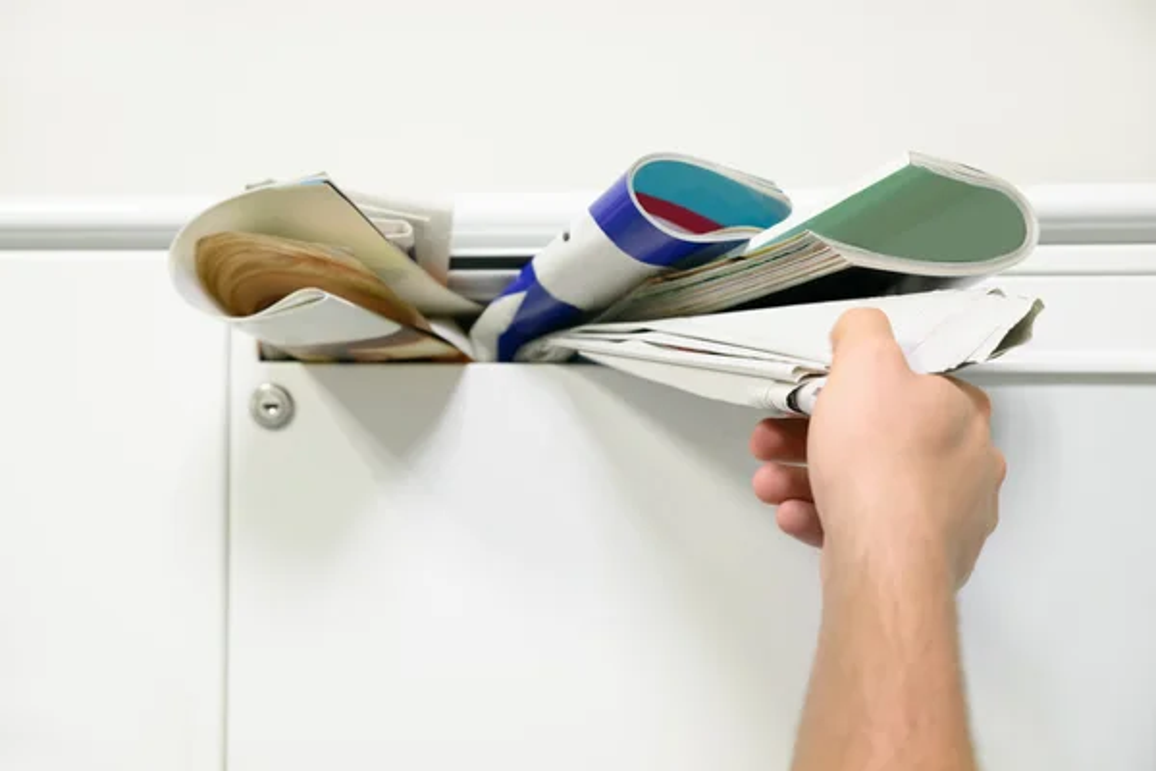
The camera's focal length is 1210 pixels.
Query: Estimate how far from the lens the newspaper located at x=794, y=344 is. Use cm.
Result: 54.9cm
